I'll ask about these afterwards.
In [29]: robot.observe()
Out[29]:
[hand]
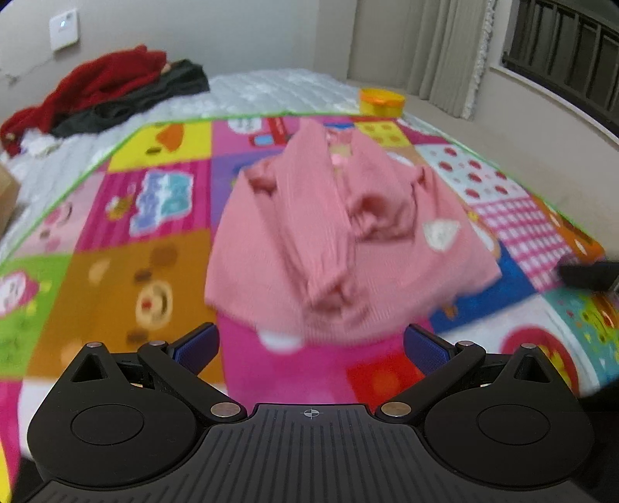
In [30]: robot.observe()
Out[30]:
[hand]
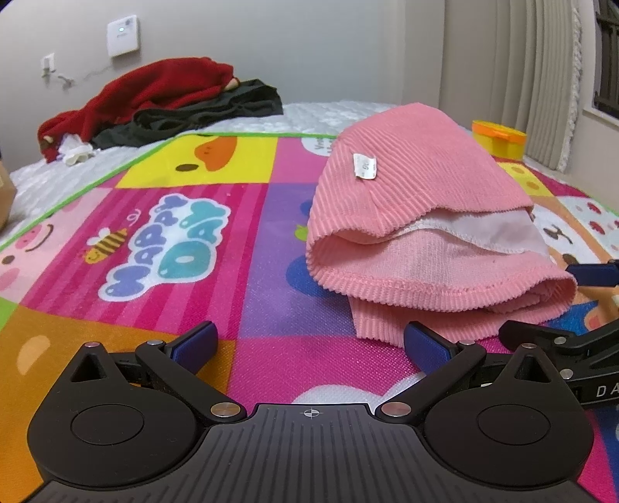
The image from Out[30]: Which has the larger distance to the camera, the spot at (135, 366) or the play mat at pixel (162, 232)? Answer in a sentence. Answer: When the spot at (135, 366) and the play mat at pixel (162, 232) are compared by camera distance, the farther is the play mat at pixel (162, 232).
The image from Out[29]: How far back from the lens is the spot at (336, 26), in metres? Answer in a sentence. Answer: The range from the camera to the spot at (336, 26) is 1.227 m.
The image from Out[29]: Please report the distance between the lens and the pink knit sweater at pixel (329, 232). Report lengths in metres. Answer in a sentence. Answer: The range from the camera to the pink knit sweater at pixel (329, 232) is 0.294 m.
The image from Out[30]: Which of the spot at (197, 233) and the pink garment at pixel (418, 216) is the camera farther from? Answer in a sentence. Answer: Of the spot at (197, 233) and the pink garment at pixel (418, 216), the one with the larger depth is the spot at (197, 233).
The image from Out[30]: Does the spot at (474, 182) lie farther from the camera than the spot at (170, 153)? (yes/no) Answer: no
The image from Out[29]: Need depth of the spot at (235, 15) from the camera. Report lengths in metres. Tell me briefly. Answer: The spot at (235, 15) is at a depth of 0.991 m.
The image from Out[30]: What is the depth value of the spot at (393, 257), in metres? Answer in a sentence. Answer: The distance between the lens and the spot at (393, 257) is 0.148 m.
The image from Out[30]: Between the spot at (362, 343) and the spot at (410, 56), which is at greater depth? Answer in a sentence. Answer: From the camera's viewpoint, the farther of the spot at (362, 343) and the spot at (410, 56) is the spot at (410, 56).
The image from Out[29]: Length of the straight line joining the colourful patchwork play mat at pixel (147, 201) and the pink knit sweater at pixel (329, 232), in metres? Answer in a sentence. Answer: The real-world distance between the colourful patchwork play mat at pixel (147, 201) and the pink knit sweater at pixel (329, 232) is approximately 0.295 m.
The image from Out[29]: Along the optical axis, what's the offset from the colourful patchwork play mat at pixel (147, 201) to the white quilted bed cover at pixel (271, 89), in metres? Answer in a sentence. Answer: The camera's distance to the white quilted bed cover at pixel (271, 89) is greater than its distance to the colourful patchwork play mat at pixel (147, 201) by 0.504 m.
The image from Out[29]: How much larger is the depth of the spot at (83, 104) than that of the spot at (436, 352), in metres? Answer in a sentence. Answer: Along the optical axis, the spot at (83, 104) is offset behind the spot at (436, 352) by 0.554 m.
